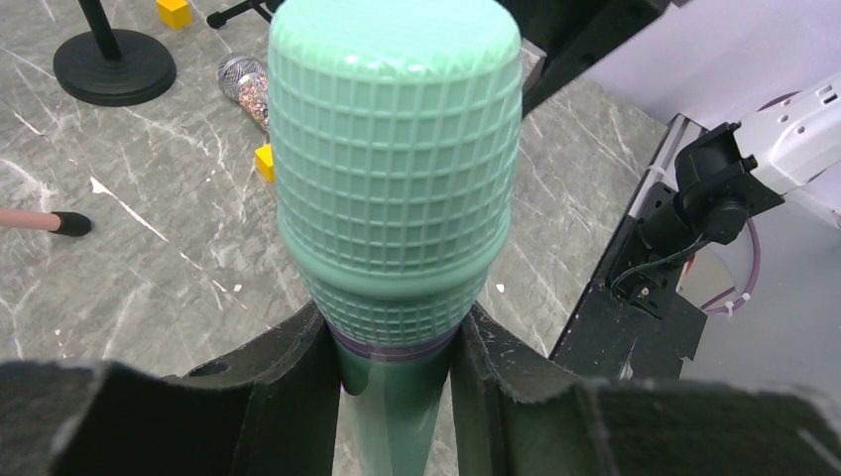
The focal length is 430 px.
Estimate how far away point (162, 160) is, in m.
0.416
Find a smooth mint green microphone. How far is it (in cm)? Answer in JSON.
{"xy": [395, 71], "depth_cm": 5.2}
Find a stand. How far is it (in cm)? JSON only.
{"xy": [115, 69], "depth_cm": 43.8}
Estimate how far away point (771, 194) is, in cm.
37.2
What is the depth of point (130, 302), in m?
0.340
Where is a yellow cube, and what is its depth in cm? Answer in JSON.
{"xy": [180, 20], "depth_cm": 51.1}
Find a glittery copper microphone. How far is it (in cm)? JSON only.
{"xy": [240, 71], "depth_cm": 44.0}
